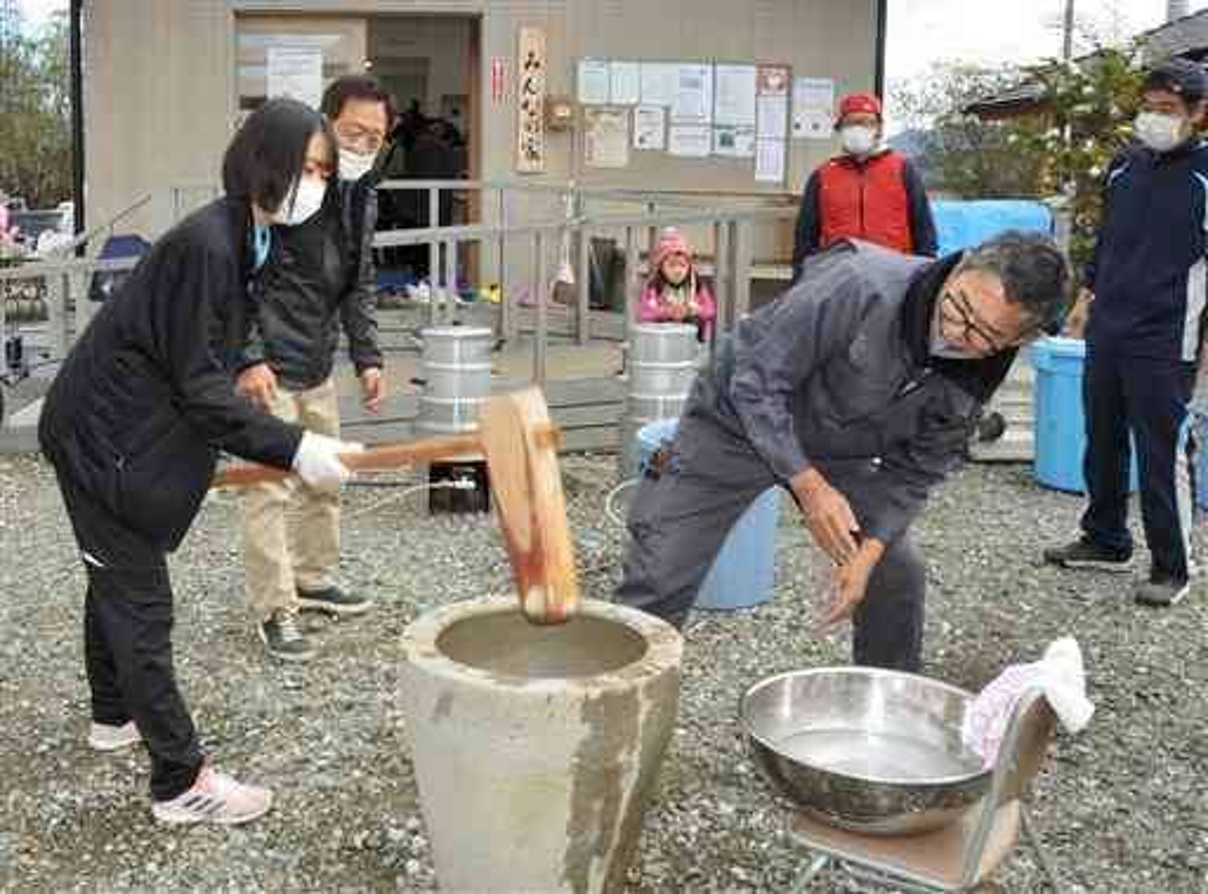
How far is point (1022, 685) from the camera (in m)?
2.602
